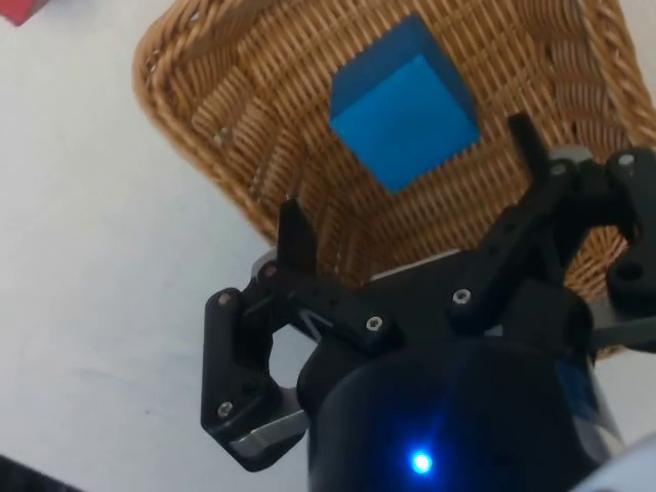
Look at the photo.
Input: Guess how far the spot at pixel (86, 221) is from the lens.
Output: 0.413 m
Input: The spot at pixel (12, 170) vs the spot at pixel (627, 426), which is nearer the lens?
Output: The spot at pixel (12, 170)
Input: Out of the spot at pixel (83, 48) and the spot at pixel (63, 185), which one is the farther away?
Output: The spot at pixel (63, 185)
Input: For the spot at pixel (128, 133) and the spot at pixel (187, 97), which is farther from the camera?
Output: The spot at pixel (128, 133)
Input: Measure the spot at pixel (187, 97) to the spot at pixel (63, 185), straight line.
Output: 0.151 m
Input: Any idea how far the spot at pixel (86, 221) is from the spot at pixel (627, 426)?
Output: 0.457 m
